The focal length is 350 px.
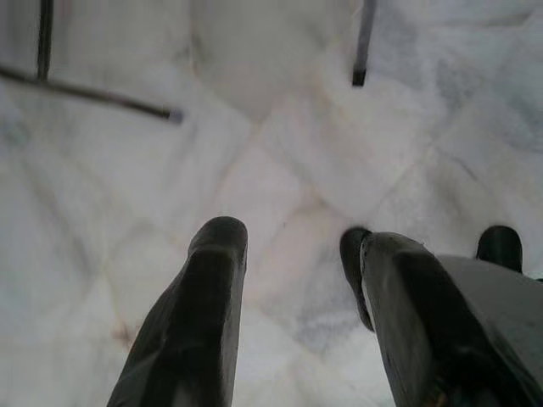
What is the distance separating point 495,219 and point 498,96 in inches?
8.79

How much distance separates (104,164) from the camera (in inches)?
29.06

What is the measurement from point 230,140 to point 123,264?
1.109 ft

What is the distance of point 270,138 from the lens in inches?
26.26

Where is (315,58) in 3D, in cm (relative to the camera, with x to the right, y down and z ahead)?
(7.4, -27.7, 65.7)

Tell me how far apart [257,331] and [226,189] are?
0.284 metres

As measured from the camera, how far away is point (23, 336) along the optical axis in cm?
78.1

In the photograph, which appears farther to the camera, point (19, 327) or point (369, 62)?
point (19, 327)

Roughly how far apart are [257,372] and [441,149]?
1.809 feet

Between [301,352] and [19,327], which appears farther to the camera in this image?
[19,327]

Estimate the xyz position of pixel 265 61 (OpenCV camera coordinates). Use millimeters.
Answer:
(-21, -275, 668)

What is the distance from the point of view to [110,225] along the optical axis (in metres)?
0.720

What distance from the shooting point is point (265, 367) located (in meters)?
0.676

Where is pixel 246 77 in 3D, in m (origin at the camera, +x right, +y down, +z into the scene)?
(-0.058, -0.246, 0.673)

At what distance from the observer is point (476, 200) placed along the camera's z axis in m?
0.637

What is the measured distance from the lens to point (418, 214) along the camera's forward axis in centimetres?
64.5

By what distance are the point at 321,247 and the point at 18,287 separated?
69.1 cm

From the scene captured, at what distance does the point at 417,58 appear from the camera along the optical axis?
2.093 feet

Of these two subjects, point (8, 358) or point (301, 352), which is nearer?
point (301, 352)

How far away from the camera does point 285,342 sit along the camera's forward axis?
67.0 cm

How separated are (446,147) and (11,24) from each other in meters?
1.039
